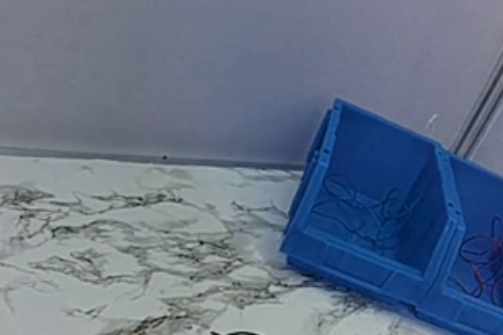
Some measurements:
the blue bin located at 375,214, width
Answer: About 0.166 m
